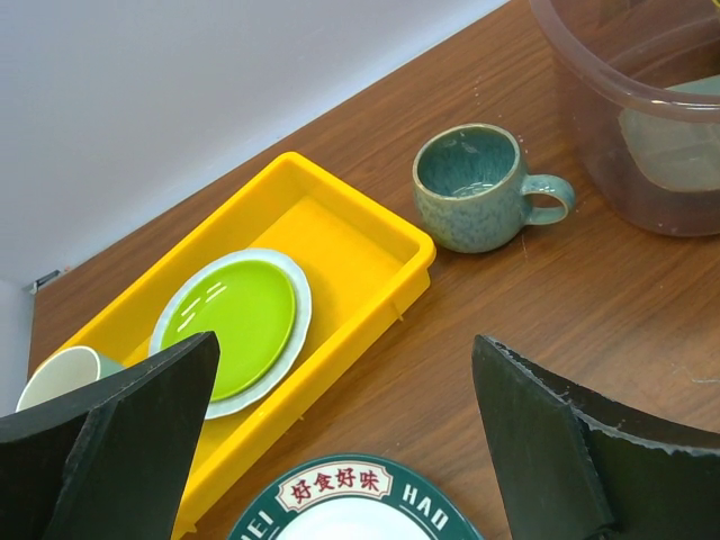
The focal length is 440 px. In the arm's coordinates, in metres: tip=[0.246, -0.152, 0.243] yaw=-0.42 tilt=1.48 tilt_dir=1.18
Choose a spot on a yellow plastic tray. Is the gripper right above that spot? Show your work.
Yellow plastic tray: pixel (363, 258)
Spot straight below the gripper: (459, 479)
Offset right in the image ≈ -0.071 m
Offset up in the image ≈ 0.219 m
Image right, in the arm's axes = (cos(yaw), sin(yaw)) = (cos(-0.42), sin(-0.42)) = (0.913, -0.408)
Image up, in the arm's axes = (-sin(yaw), cos(yaw)) = (0.408, 0.913)
Move = offset right * image right + offset up * image up = -0.071 * (0.913, -0.408) + 0.219 * (0.408, 0.913) = (0.025, 0.229) m
Target = tip + move = (0.246, -0.152) + (0.025, 0.229) = (0.271, 0.077) m
Distance to move = sqrt(0.025^2 + 0.229^2) = 0.230 m
Lined up (within 0.02 m)? 0.230 >= 0.02, so no
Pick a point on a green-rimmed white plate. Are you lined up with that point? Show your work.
Green-rimmed white plate: pixel (345, 495)
Spot straight below the gripper: (459, 479)
Offset right in the image ≈ -0.078 m
Offset up in the image ≈ -0.011 m
Image right, in the arm's axes = (cos(yaw), sin(yaw)) = (cos(-0.42), sin(-0.42)) = (0.913, -0.408)
Image up, in the arm's axes = (-sin(yaw), cos(yaw)) = (0.408, 0.913)
Move = offset right * image right + offset up * image up = -0.078 * (0.913, -0.408) + (-0.011) * (0.408, 0.913) = (-0.076, 0.022) m
Target = tip + move = (0.246, -0.152) + (-0.076, 0.022) = (0.170, -0.130) m
Distance to move = sqrt((-0.076)^2 + 0.022^2) = 0.079 m
Lined up (within 0.02 m)? 0.079 >= 0.02, so no
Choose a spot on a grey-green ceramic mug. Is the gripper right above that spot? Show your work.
Grey-green ceramic mug: pixel (474, 182)
Spot straight below the gripper: (459, 479)
Offset right in the image ≈ 0.055 m
Offset up in the image ≈ 0.264 m
Image right, in the arm's axes = (cos(yaw), sin(yaw)) = (cos(-0.42), sin(-0.42)) = (0.913, -0.408)
Image up, in the arm's axes = (-sin(yaw), cos(yaw)) = (0.408, 0.913)
Move = offset right * image right + offset up * image up = 0.055 * (0.913, -0.408) + 0.264 * (0.408, 0.913) = (0.158, 0.219) m
Target = tip + move = (0.246, -0.152) + (0.158, 0.219) = (0.404, 0.067) m
Distance to move = sqrt(0.158^2 + 0.219^2) = 0.270 m
Lined up (within 0.02 m)? 0.270 >= 0.02, so no
